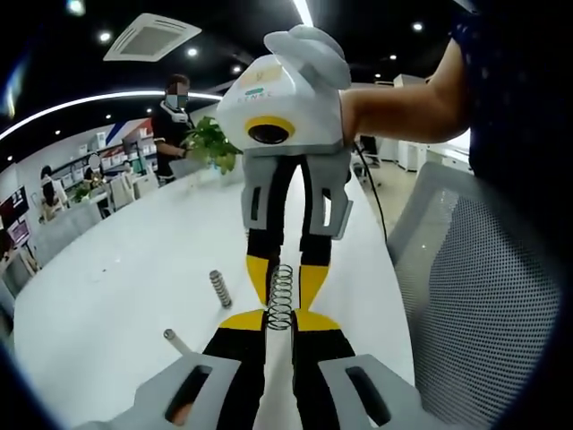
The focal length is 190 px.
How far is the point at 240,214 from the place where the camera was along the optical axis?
19.41 inches

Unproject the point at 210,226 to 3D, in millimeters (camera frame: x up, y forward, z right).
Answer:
(-10, 448, -178)

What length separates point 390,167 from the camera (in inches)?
168.80

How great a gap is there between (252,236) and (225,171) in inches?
26.77

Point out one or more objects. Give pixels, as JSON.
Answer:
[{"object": "spring", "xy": [280, 304]}]

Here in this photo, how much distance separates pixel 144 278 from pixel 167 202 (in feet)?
1.722

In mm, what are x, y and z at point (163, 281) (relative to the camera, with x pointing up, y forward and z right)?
(-103, 270, -206)

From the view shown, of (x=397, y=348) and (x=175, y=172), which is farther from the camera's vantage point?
(x=175, y=172)

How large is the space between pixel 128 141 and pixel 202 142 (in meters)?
3.597

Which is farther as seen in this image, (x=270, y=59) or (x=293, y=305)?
(x=293, y=305)

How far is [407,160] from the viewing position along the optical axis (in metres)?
3.553

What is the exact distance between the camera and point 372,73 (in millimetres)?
3286

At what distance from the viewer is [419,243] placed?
0.246m

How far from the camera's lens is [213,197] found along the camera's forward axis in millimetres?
666

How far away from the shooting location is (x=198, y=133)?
2.228ft

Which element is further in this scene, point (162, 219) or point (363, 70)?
point (363, 70)

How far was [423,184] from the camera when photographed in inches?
9.49

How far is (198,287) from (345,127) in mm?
282
